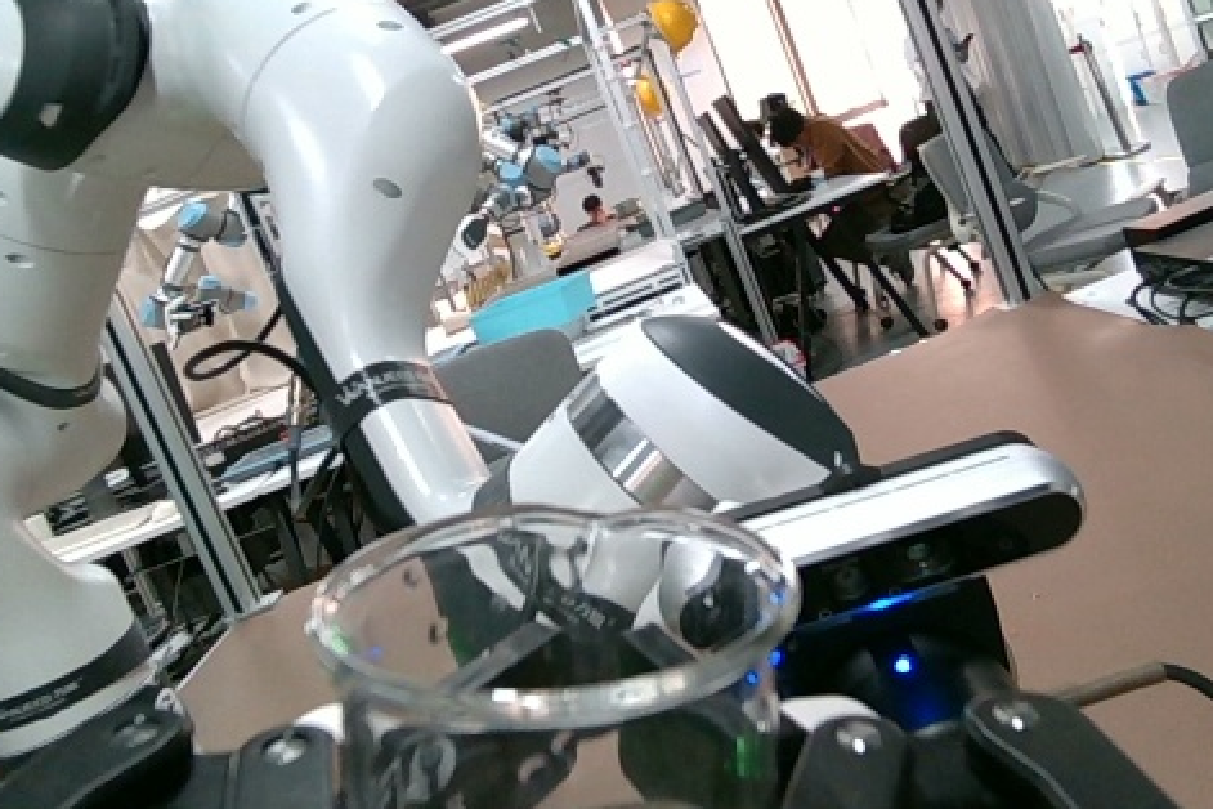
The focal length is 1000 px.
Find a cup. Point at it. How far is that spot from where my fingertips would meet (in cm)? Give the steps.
Where the fingertips would meet: pixel (602, 642), depth: about 16.4 cm
Cup: pixel (591, 771), depth: about 10.3 cm
Ahead = object depth - fingertip depth = 10.3 - 16.4 = -6.1 cm
Right of the fingertips: about 0.3 cm
Down from the fingertips: about -0.8 cm
Straight-line distance = sqrt(ahead^2 + right^2 + down^2) = sqrt((-6.1)^2 + 0.3^2 + (-0.8)^2) = 6.2 cm
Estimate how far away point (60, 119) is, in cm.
51.6
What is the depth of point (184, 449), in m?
1.361
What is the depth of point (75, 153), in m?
0.542
